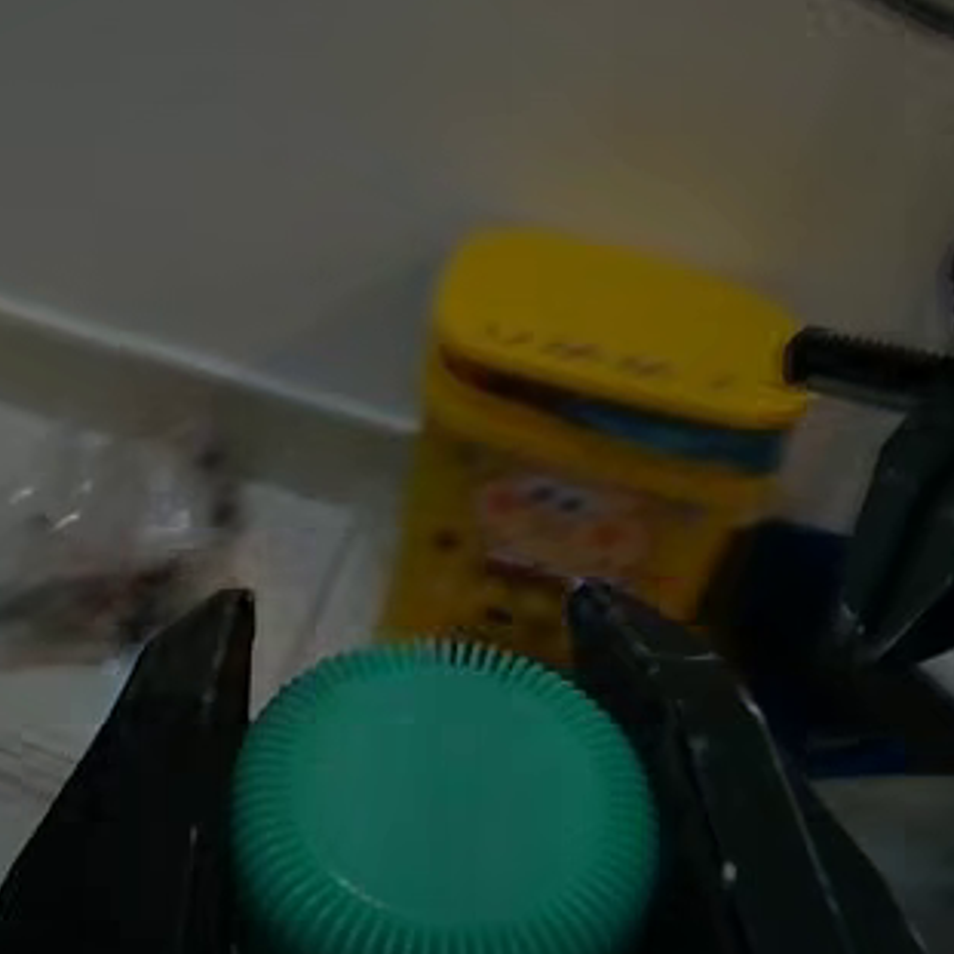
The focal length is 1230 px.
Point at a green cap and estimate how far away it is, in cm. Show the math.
Pixel: (440, 875)
Edge pixels: (237, 883), (654, 883)
Span in the image = 654 - 237 = 417 px
Physical span ≈ 2.6 cm
Depth = focal length · physical span / span in the image = 1230 · 2.6 / 417 = 7.7 cm
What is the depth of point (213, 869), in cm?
7.3
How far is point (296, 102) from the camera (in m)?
0.876
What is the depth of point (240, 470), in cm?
102.2
